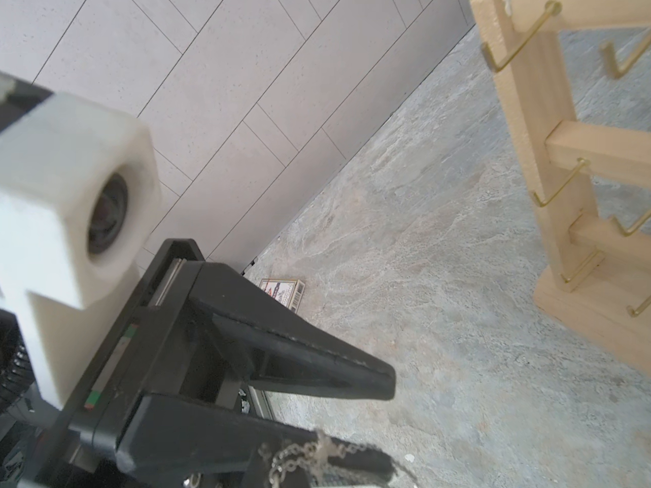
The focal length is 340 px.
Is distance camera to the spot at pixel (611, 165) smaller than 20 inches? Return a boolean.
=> True
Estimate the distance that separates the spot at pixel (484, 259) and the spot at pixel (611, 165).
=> 8.6 inches.
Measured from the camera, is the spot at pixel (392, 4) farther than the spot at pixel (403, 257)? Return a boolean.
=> True
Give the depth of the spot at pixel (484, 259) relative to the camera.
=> 16.4 inches.
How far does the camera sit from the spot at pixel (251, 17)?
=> 21.7 inches.
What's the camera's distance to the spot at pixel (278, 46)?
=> 23.1 inches.
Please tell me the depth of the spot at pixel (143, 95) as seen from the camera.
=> 20.9 inches.
